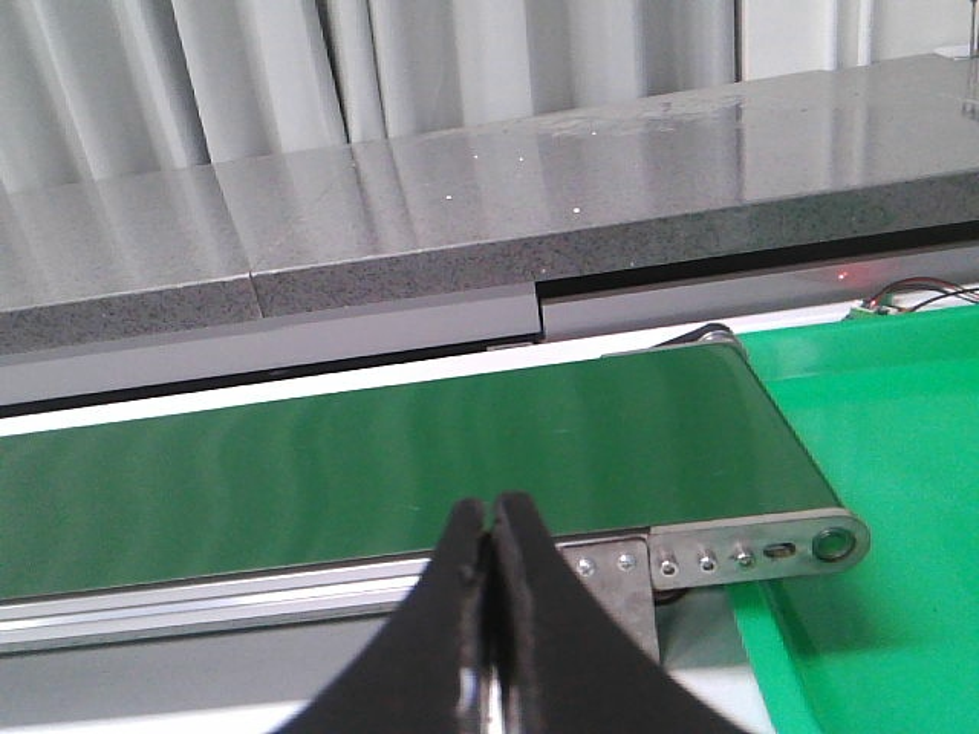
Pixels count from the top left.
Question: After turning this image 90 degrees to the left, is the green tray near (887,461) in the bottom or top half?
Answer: Top

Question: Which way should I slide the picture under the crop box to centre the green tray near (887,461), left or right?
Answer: Left

